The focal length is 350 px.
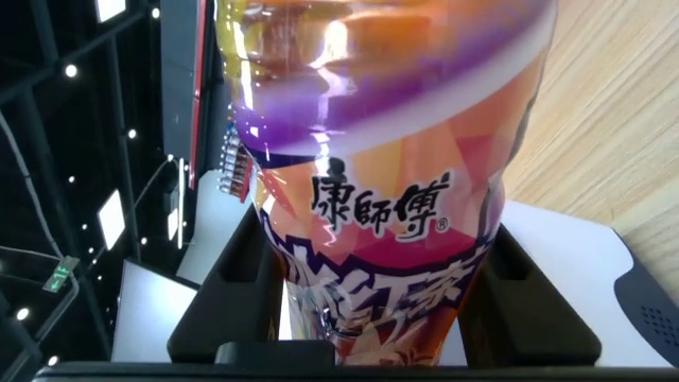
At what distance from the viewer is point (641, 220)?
157 mm

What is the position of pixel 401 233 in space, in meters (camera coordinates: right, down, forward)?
(0.013, 0.009, 0.070)

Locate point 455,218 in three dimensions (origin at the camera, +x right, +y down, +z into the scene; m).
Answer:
(0.024, 0.005, 0.071)

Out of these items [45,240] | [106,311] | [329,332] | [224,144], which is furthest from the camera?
[106,311]

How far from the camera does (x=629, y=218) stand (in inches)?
6.39

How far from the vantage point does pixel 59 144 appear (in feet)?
10.24

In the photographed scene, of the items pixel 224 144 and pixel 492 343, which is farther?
pixel 224 144

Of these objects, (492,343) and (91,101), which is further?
(91,101)

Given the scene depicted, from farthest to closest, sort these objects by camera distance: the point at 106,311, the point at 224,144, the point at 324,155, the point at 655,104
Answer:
the point at 106,311 → the point at 224,144 → the point at 655,104 → the point at 324,155

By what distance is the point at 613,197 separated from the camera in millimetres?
173

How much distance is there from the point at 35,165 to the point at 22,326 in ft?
4.83

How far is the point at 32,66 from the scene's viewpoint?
273.9 cm

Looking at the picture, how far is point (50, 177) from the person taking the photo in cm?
309.5

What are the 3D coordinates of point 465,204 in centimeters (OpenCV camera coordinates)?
(2.5, 0.3, 7.0)

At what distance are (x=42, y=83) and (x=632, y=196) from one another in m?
3.82

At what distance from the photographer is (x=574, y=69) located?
9.07 inches

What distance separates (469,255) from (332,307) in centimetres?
3.4

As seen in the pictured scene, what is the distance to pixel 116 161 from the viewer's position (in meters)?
3.86

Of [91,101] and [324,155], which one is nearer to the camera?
[324,155]

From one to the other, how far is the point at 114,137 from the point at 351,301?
4.44 metres

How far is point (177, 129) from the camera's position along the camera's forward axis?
91.28 inches

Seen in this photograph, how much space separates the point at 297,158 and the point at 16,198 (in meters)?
3.82

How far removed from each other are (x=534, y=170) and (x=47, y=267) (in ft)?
13.88
